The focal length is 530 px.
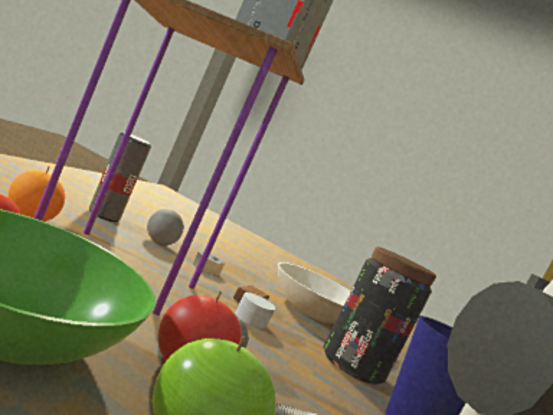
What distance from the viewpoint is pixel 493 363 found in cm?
40.7

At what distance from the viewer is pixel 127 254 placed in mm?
677

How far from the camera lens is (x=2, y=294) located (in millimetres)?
404

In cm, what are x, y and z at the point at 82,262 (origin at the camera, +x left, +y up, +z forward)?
(17.1, -4.9, 44.8)

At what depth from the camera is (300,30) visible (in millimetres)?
577

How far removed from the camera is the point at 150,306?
14.87 inches

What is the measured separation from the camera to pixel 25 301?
41.2cm

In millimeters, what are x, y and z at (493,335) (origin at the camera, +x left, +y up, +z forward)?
(-162, -96, 417)

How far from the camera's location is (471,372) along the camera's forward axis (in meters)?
0.421

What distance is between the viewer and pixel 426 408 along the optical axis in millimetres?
523

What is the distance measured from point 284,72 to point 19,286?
0.373 m

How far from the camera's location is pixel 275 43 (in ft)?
1.607

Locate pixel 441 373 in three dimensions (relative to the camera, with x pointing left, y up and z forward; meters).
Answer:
(-0.153, -0.157, 0.517)
